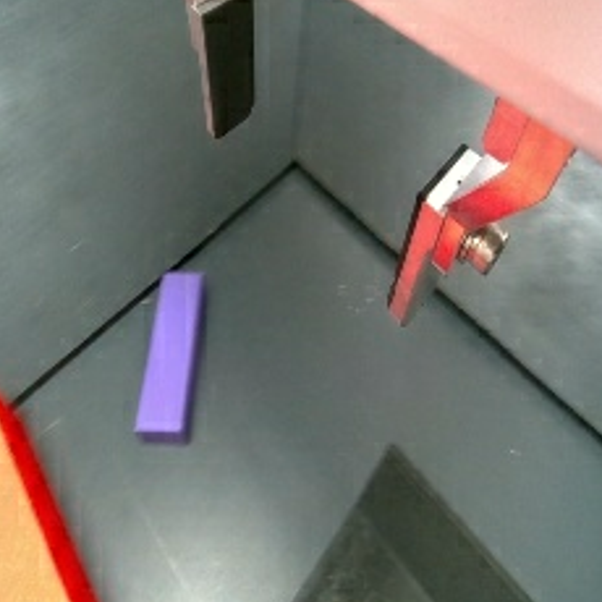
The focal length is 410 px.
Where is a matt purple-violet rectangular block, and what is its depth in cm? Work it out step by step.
Pixel: (166, 399)
Edge pixels: (150, 353), (194, 358)
Apparent span = sqrt((194 - 150)**2 + (358 - 353)**2) = 44 px
Actual span ~ 3.3 cm
Distance = focal length * actual span / apparent span = 410 * 3.3 / 44 = 30.8 cm
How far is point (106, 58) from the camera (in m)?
0.316
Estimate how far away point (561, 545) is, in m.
0.259
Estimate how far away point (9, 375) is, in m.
0.293
